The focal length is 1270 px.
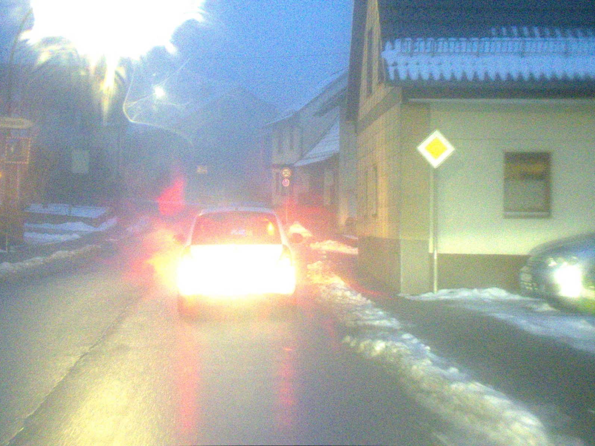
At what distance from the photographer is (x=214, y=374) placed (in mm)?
15993

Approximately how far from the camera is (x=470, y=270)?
18979 mm

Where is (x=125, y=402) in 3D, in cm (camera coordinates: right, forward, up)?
(-130, 962, -135)

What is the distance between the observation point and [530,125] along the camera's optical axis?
1908 cm

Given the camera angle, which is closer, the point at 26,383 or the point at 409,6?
the point at 26,383

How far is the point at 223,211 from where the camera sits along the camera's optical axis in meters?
16.4

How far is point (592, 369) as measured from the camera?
35.1ft

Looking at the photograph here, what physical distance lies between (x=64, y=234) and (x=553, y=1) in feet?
98.6

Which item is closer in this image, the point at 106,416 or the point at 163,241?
the point at 106,416

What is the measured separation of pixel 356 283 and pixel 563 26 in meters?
5.50

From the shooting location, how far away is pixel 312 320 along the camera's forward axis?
51.3 feet

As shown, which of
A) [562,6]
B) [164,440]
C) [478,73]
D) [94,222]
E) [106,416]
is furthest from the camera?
[94,222]

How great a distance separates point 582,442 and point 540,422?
61 centimetres

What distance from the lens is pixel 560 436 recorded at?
7624 millimetres

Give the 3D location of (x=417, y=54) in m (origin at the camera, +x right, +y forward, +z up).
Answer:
(1.78, 18.95, 2.49)

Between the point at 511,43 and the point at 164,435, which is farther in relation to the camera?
the point at 511,43

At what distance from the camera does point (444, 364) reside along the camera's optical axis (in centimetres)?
1150

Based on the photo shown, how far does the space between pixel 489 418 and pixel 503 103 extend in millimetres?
10999

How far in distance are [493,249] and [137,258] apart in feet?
19.0

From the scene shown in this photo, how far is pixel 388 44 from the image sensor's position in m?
22.5

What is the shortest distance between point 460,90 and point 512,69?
0.93m

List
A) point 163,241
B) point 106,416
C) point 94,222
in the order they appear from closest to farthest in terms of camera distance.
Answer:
point 106,416, point 163,241, point 94,222

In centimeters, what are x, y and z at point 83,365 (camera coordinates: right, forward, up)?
(-203, 1204, -134)
